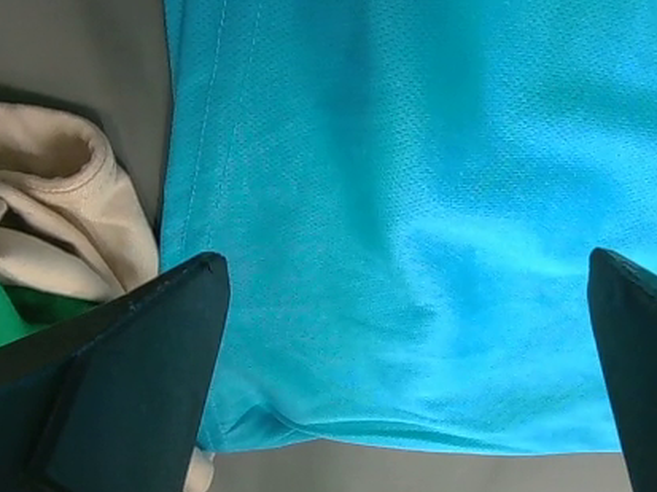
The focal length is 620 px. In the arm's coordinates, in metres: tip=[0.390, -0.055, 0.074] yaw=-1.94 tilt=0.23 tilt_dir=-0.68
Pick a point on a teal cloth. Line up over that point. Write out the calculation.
Teal cloth: pixel (490, 42)
Going straight down, the gripper lands at: (394, 147)
Offset right in the image: about 0.028 m
Offset up in the image: about 0.033 m
Image right, in the arm's axes = (cos(yaw), sin(yaw)) = (cos(-1.94), sin(-1.94)) = (-0.361, -0.933)
Image up, in the arm's axes = (-sin(yaw), cos(yaw)) = (0.933, -0.361)
Move = offset right * image right + offset up * image up = 0.028 * (-0.361, -0.933) + 0.033 * (0.933, -0.361) = (0.021, -0.038) m
New position = tip + move = (0.390, -0.055) + (0.021, -0.038) = (0.411, -0.093) m
Distance to move = sqrt(0.021^2 + (-0.038)^2) = 0.043 m
Lined up to begin with (within 0.02 m)? 0.043 >= 0.02, so no
